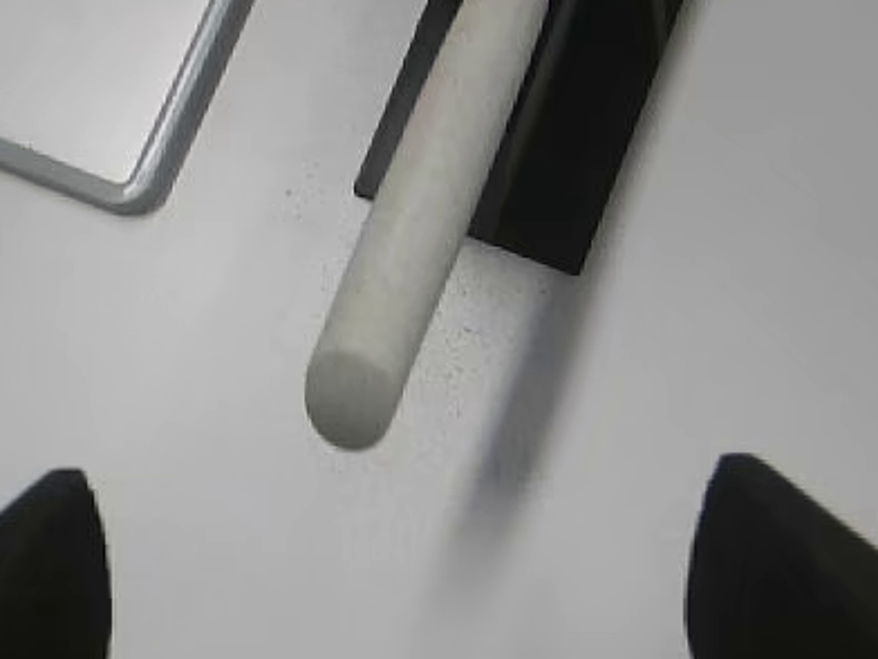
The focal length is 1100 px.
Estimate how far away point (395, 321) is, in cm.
20.0
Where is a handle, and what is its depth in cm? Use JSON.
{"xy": [393, 285], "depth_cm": 20.1}
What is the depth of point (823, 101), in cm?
35.3
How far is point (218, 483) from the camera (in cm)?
34.4
